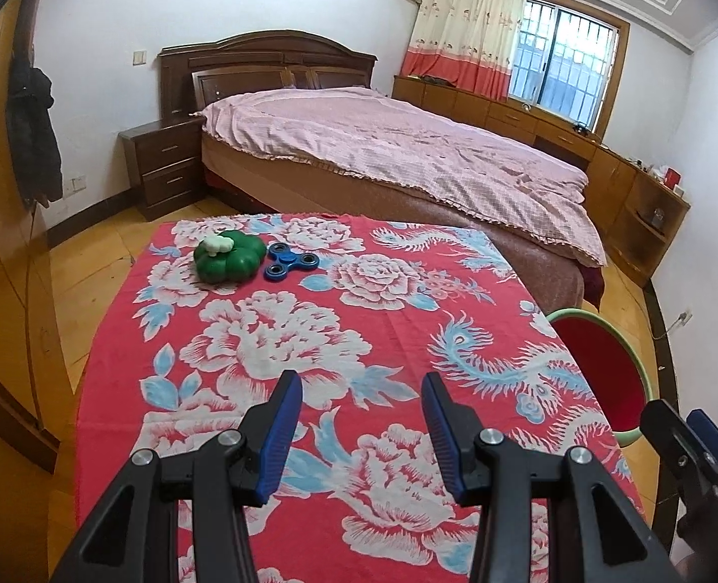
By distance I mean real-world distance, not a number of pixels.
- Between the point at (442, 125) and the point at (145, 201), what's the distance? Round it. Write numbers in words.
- six feet
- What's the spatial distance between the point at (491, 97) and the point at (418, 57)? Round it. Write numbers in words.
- three feet
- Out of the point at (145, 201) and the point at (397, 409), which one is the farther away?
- the point at (145, 201)
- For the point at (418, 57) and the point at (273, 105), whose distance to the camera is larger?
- the point at (418, 57)
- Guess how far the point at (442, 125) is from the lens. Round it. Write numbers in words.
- six feet
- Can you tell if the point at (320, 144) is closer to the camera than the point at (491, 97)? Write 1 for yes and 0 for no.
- 1
